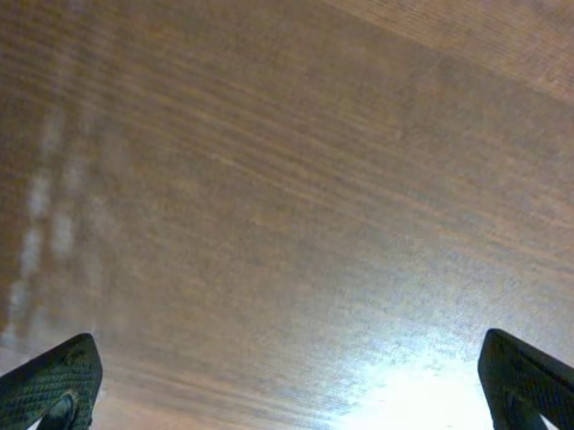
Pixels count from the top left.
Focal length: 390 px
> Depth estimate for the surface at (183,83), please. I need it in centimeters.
21.9 centimeters
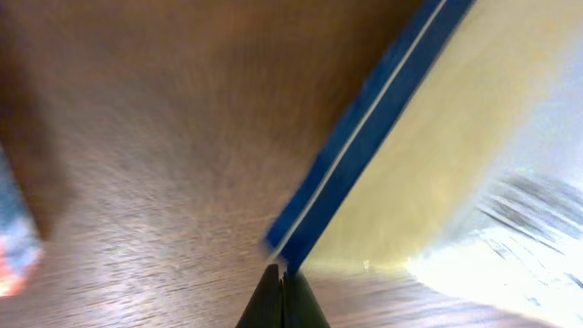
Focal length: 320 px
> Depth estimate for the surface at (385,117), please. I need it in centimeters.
11.0 centimeters
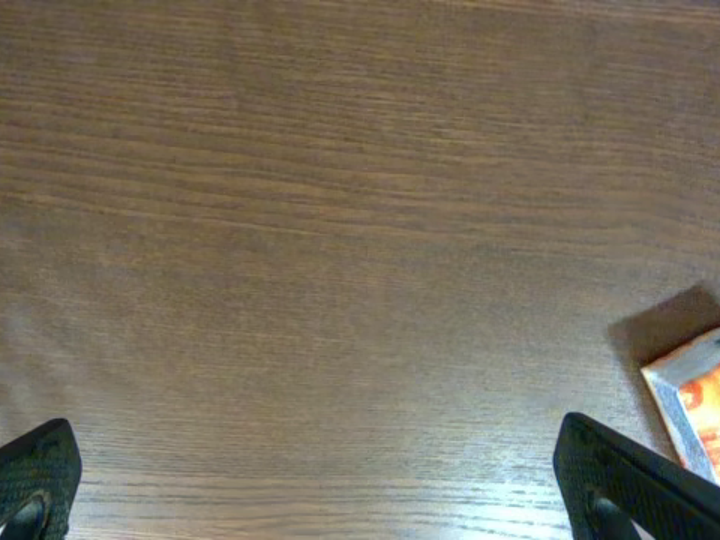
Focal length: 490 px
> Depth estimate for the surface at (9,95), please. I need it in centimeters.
20.7 centimeters
